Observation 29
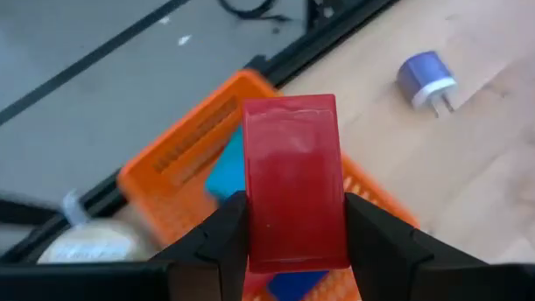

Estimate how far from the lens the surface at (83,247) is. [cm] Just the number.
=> 19.7
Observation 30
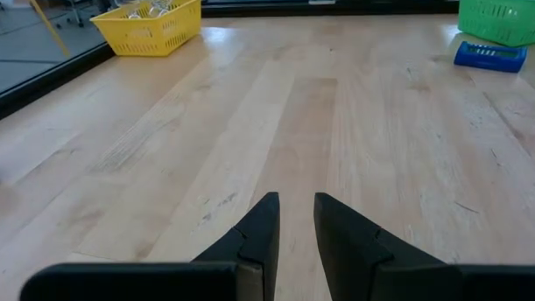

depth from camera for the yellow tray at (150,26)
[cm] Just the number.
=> 39.2
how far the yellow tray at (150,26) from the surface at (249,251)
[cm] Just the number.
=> 41.4
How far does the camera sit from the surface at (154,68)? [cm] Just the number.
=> 39.4
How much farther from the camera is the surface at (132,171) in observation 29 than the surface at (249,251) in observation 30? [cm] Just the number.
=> 11.9
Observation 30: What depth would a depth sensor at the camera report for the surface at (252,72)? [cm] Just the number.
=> 35.3
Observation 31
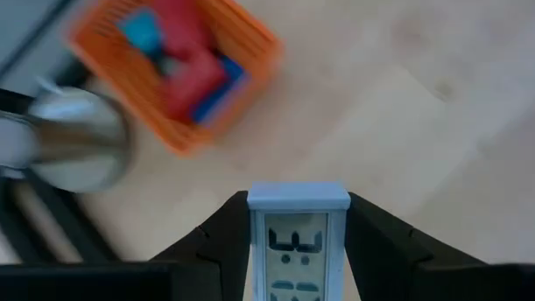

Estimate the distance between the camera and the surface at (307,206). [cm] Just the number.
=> 8.9
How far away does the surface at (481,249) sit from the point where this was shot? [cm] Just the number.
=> 21.5
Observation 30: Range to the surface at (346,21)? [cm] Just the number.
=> 50.0
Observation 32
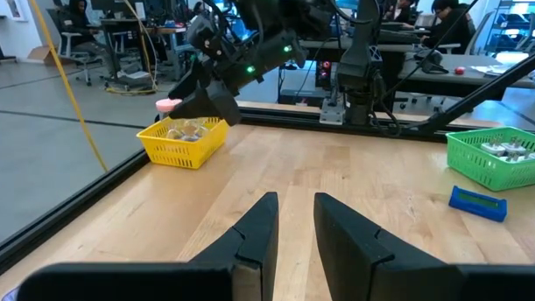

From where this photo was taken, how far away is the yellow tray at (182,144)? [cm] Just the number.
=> 45.2
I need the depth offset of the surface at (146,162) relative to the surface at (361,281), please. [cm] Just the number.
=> 42.7
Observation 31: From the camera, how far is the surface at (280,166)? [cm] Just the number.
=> 24.7
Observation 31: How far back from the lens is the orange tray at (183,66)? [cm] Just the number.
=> 23.3
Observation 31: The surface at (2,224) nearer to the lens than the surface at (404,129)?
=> no
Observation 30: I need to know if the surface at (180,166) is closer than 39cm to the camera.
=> yes
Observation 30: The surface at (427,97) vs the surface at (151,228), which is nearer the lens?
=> surface at (151,228)
